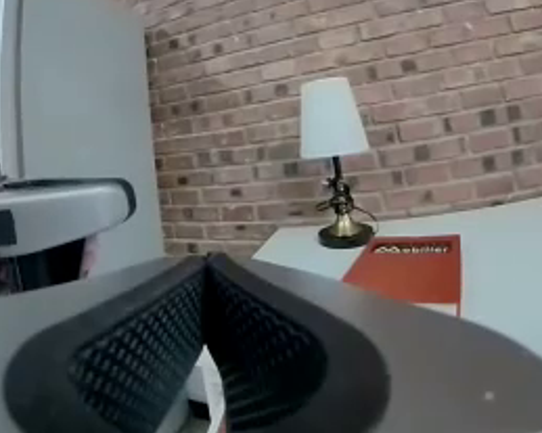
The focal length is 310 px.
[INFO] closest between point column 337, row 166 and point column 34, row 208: point column 34, row 208
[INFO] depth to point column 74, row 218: 153 millimeters
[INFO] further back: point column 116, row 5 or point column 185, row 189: point column 185, row 189
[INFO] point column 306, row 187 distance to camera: 940 millimeters
